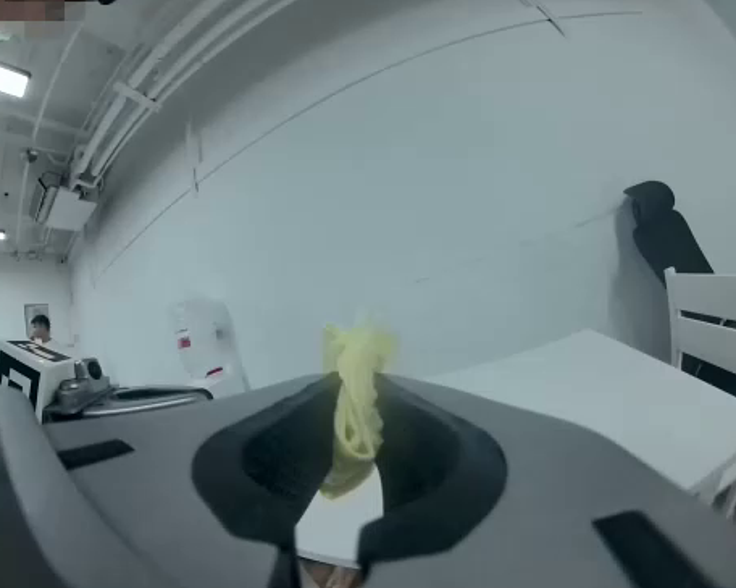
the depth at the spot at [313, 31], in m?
Approximately 1.044 m

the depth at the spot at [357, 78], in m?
Approximately 1.009 m

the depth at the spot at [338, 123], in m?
Approximately 1.073 m

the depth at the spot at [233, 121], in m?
Approximately 1.283 m

